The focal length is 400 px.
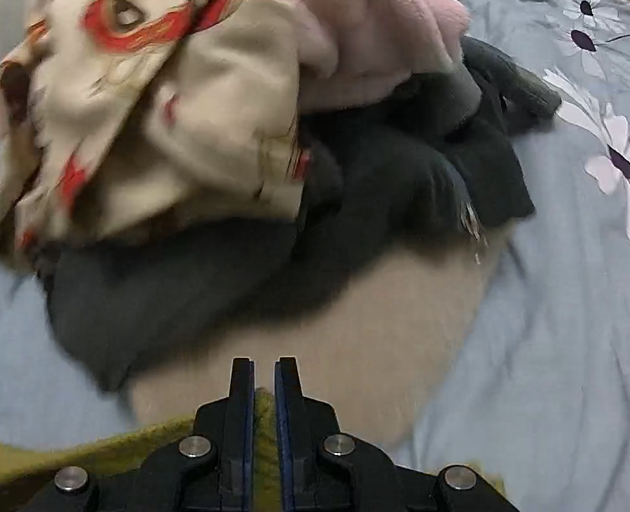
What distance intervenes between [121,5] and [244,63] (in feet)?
0.24

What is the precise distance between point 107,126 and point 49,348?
305 mm

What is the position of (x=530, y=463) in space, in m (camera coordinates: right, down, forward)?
(0.142, 0.127, 0.198)

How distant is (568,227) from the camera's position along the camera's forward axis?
0.828 ft

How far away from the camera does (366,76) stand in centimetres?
18.4

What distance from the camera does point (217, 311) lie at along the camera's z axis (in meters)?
0.18

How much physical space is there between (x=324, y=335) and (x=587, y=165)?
268 mm

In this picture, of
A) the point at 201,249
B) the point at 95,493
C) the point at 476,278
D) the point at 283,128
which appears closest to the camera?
the point at 95,493

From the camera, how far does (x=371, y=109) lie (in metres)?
0.21

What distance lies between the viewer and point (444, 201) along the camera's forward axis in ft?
0.65

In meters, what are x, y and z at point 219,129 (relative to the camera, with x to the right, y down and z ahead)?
(-0.032, -0.044, 0.129)

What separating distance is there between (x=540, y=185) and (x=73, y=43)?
0.32m

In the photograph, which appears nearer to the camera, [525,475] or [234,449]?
[234,449]

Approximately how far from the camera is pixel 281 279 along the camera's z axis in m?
0.19

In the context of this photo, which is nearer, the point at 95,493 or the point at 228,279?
the point at 95,493

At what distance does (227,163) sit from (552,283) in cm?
23.1

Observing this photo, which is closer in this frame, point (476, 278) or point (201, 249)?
point (201, 249)

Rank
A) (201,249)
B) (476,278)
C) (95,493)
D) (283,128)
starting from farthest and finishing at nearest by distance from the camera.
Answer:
(476,278), (201,249), (283,128), (95,493)

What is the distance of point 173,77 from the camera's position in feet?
0.43

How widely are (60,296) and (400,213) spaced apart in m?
0.19

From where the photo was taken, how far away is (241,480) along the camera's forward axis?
0.07 metres

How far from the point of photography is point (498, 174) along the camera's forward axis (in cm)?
20.6

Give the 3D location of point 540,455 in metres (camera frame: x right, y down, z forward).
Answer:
(0.150, 0.123, 0.199)
